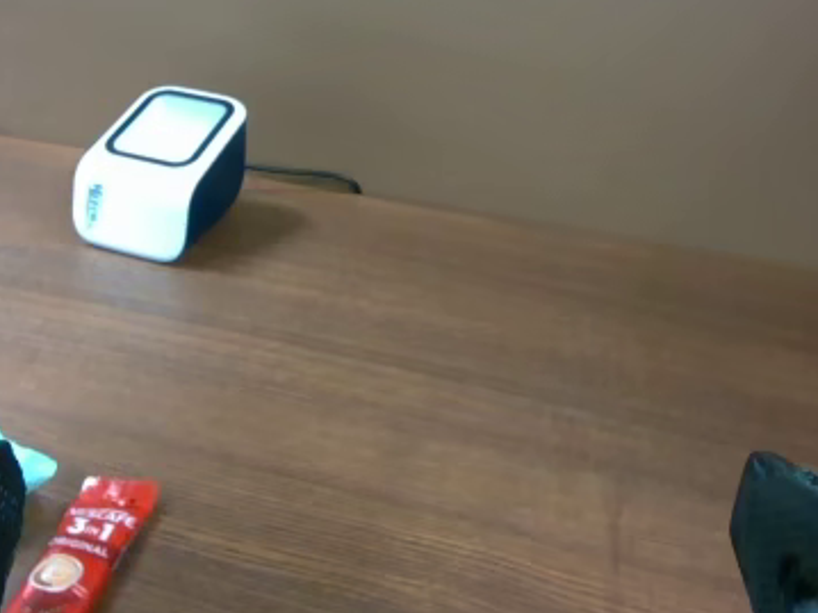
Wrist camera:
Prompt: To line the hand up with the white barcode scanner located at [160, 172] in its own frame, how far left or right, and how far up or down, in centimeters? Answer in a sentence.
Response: To center the white barcode scanner located at [160, 172] on the tool axis, the gripper moves 15 cm left and 11 cm down.

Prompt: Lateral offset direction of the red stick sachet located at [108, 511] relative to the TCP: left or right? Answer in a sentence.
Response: For the red stick sachet located at [108, 511], it's left.

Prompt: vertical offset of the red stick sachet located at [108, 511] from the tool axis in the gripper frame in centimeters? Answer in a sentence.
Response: The red stick sachet located at [108, 511] is 16 cm down.

